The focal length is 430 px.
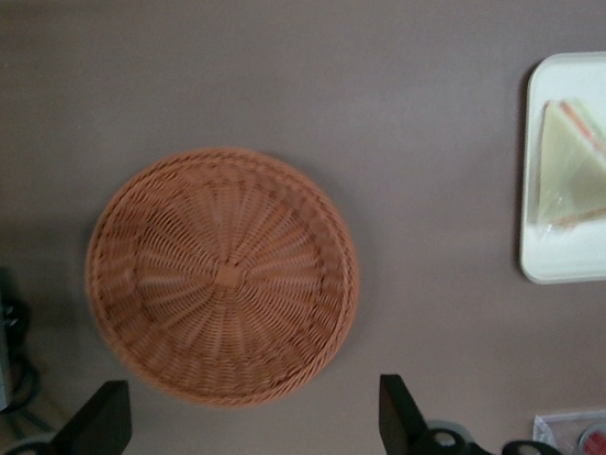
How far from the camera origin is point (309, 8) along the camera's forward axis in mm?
465

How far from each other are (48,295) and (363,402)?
0.41 m

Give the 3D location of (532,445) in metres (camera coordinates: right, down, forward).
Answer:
(0.054, 0.051, 0.096)

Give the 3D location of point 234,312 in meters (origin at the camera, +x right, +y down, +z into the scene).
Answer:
(-0.082, 0.103, 0.514)

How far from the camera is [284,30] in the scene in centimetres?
46.8

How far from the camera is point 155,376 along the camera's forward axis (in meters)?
0.49

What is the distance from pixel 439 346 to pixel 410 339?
0.04 meters

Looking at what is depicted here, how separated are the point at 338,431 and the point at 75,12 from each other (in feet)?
1.92

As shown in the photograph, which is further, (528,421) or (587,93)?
(528,421)

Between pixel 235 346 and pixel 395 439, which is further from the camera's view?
pixel 235 346

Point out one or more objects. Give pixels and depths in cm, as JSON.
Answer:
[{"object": "cream tray", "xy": [588, 257], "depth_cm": 52.2}, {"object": "reddish-brown wicker basket", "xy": [222, 276], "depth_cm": 50.5}, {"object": "sandwich", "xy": [582, 166], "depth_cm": 50.1}]

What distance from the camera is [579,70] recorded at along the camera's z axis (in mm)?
482

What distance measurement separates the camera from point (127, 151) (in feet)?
1.60

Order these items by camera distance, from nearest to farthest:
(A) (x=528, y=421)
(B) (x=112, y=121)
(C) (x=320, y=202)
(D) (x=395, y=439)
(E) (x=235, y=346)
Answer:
(D) (x=395, y=439)
(C) (x=320, y=202)
(B) (x=112, y=121)
(E) (x=235, y=346)
(A) (x=528, y=421)

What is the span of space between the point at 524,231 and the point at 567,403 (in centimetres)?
25.6

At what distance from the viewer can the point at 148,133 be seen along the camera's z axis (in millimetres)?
483

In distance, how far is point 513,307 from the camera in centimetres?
53.3

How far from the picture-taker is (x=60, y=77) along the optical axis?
1.548 feet
